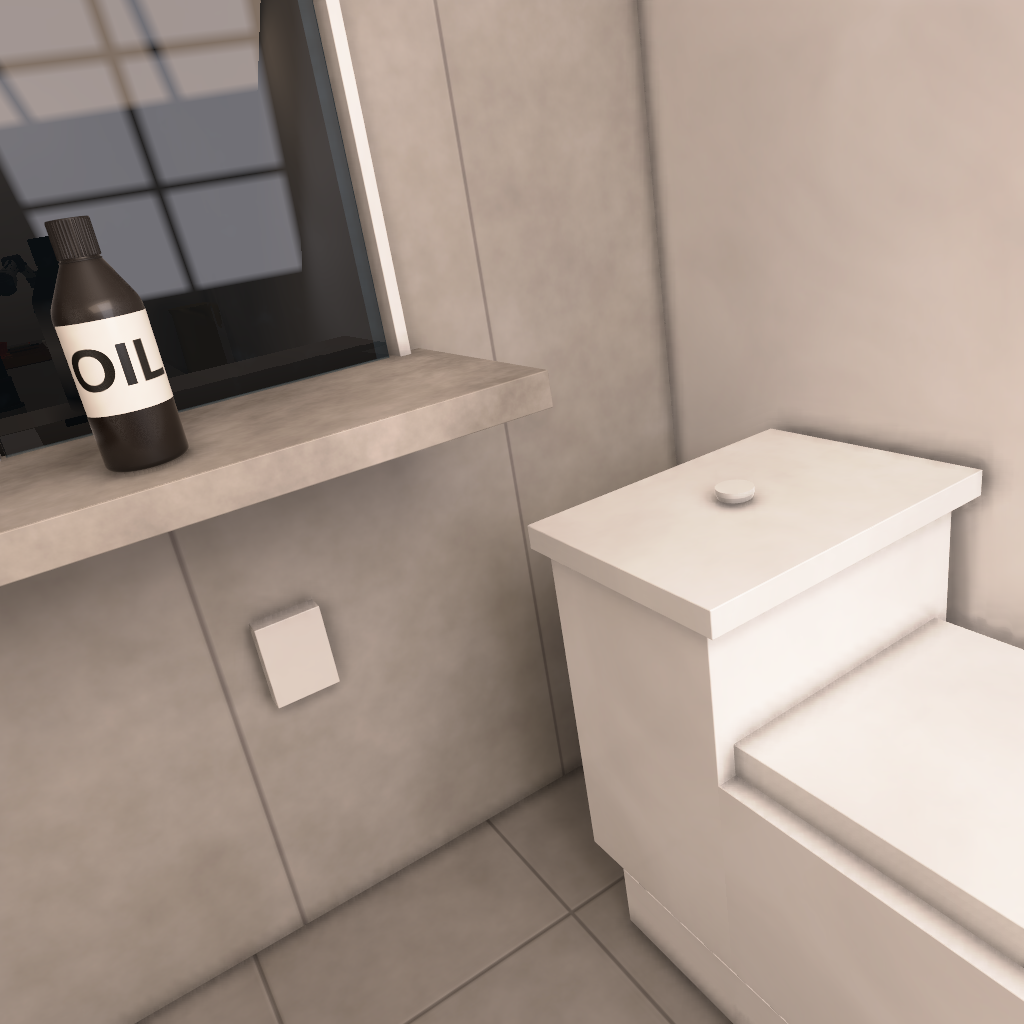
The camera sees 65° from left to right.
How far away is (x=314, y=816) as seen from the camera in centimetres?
146.6

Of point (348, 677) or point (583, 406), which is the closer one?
point (348, 677)

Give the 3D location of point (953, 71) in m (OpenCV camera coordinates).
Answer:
(0.559, -0.558, 1.021)

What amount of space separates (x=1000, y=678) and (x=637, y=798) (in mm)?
534

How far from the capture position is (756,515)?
1.115m

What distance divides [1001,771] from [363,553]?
0.968 m

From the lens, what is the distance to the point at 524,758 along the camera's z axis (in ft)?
5.593

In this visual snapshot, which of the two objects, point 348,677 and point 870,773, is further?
point 348,677

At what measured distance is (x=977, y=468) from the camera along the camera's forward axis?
1.165 meters

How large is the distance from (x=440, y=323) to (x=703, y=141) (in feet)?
1.820

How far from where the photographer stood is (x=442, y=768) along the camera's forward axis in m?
1.595

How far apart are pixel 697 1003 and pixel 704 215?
1311 millimetres

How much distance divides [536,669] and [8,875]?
0.951m

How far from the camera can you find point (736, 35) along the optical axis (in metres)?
1.269

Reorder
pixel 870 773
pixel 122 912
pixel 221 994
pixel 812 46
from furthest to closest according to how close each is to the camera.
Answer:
pixel 221 994 → pixel 122 912 → pixel 812 46 → pixel 870 773

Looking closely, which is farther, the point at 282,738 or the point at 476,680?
the point at 476,680

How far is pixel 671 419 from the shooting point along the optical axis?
1.694 meters

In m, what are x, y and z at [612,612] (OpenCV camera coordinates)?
(0.140, 0.140, 1.122)

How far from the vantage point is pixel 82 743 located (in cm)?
121.9

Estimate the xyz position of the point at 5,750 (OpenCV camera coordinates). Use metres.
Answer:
(-0.732, 0.345, 1.164)

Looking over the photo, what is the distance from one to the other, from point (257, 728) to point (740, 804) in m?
0.800

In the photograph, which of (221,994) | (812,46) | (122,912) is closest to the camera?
(812,46)

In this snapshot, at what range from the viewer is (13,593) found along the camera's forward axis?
1.121m
